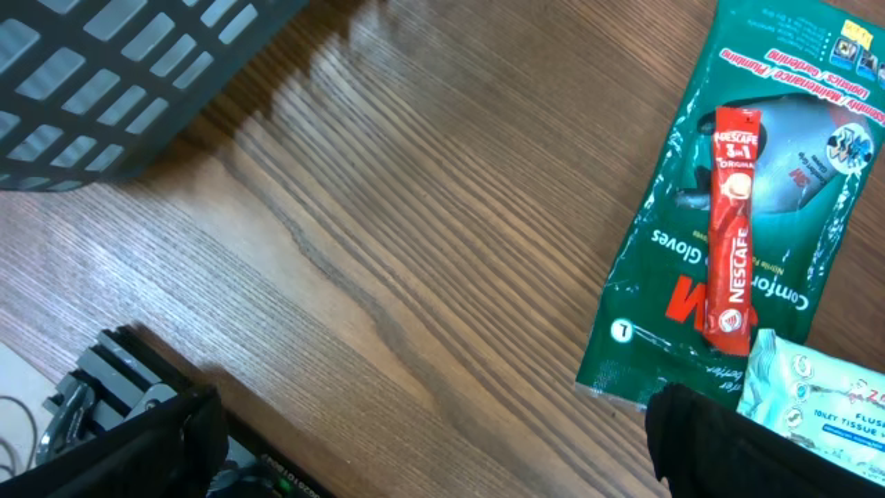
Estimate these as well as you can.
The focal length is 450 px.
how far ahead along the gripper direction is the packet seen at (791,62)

240 millimeters.

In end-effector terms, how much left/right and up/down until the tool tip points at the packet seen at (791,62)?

224 millimeters to the right; 54 millimeters up.

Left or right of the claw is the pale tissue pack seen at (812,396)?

Right.

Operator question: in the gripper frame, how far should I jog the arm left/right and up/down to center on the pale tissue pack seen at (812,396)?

221 millimeters to the right; 123 millimeters down.

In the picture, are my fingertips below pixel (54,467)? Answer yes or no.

No.

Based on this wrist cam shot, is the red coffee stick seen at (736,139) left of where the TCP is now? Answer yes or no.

No.

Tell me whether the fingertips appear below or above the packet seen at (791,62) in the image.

Below.

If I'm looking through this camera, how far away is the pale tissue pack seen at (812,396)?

266 millimeters.

